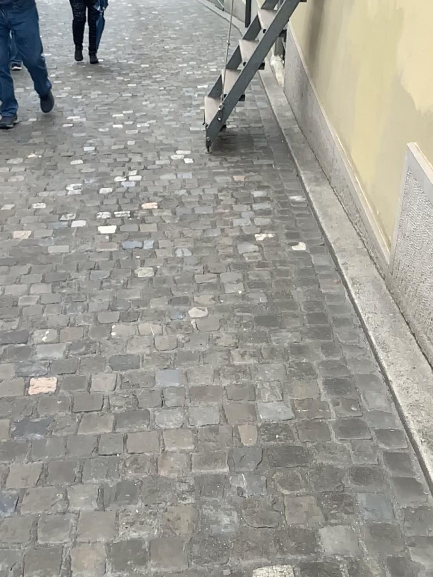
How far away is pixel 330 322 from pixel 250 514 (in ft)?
3.53

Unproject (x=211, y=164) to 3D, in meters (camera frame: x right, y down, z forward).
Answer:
(-0.03, -0.78, 4.62)

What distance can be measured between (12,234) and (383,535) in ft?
8.00

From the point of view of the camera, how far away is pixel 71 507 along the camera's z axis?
6.45 feet

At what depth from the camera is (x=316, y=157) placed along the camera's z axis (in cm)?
452

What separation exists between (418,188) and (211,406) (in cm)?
101

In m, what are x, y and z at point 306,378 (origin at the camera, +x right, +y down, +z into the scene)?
(0.30, 0.30, 2.52)

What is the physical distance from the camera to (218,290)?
309 centimetres

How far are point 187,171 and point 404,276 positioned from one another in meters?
2.14

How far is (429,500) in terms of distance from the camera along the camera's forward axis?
6.44ft

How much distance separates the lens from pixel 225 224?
3763 mm

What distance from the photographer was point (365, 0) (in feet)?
11.2

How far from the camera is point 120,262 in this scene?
3335mm

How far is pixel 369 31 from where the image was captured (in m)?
3.33

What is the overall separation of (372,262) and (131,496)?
1.58 meters

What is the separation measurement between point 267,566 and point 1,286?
1807mm

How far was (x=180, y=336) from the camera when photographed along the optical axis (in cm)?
275

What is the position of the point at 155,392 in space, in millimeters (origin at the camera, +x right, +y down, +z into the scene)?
(-197, 334, 2436)
